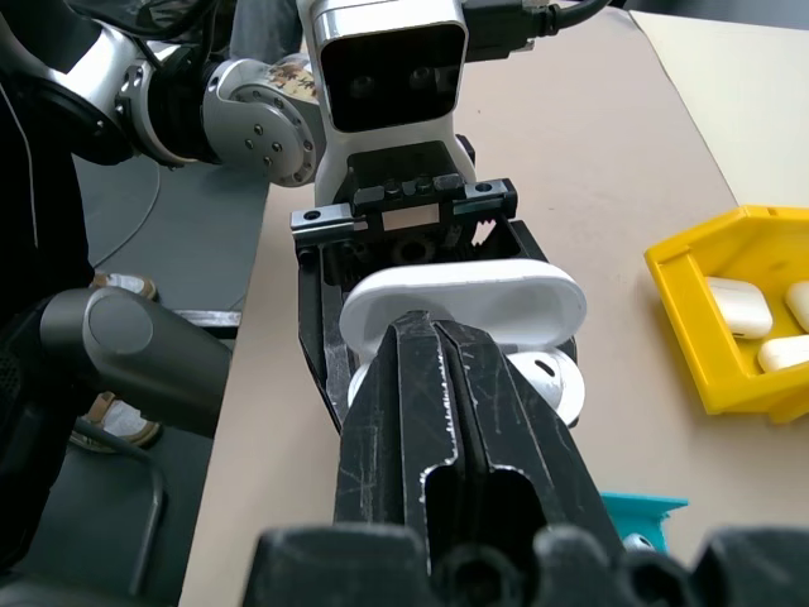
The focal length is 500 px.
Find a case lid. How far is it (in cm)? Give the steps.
Position in the image: (468, 297)
Endpoints: (341, 315), (585, 301)
Size in the image = sqrt((585 - 341)^2 + (315 - 301)^2) = 244 px
Physical size: about 5.5 cm
Depth = focal length * physical size / size in the image = 500 * 5.5 / 244 = 11.3 cm
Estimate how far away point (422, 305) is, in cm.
10.7
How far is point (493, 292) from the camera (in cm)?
10.6
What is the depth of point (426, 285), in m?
0.10
